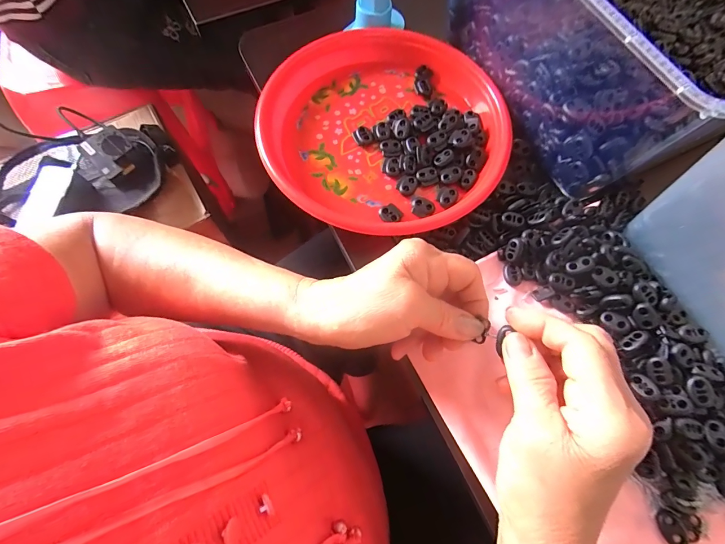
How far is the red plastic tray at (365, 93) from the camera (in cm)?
34.5
